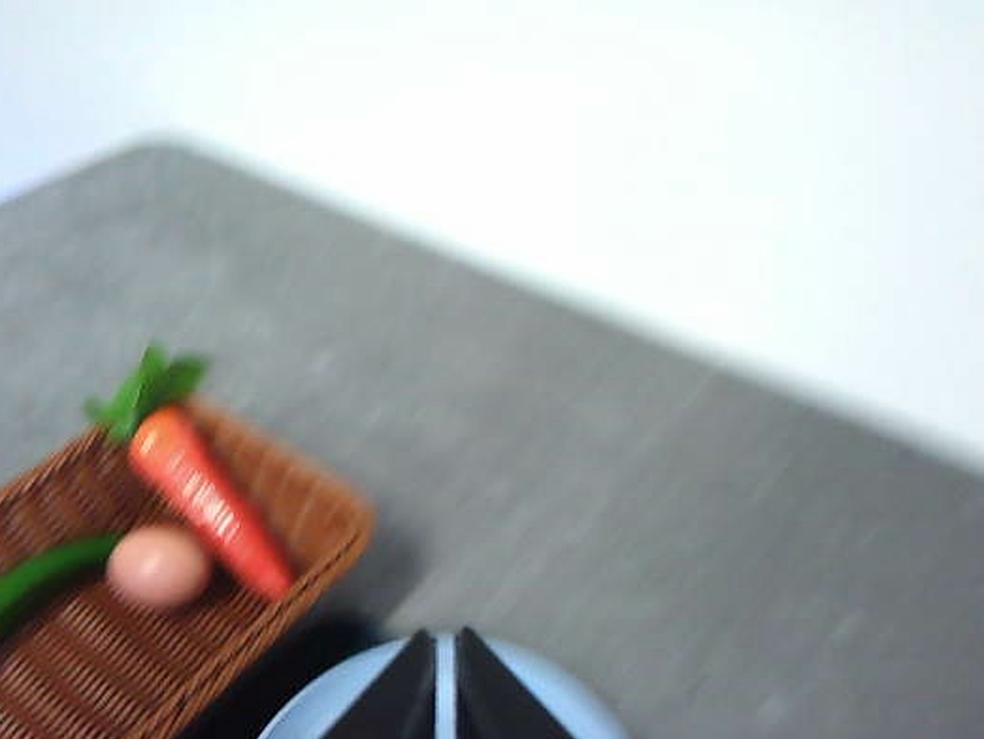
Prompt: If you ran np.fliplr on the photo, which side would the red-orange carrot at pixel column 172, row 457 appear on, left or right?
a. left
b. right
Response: b

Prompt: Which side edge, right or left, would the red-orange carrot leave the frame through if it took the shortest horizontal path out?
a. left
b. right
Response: a

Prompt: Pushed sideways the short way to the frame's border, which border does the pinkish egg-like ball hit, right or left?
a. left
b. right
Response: a

